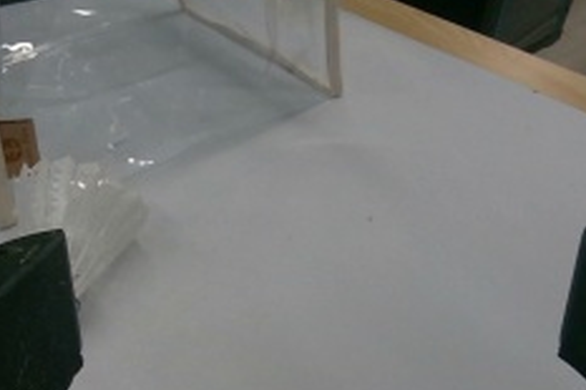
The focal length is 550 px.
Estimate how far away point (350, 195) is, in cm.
32.2
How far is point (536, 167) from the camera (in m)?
0.34
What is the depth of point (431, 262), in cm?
28.4
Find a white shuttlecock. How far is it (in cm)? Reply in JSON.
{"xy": [69, 197], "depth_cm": 25.0}
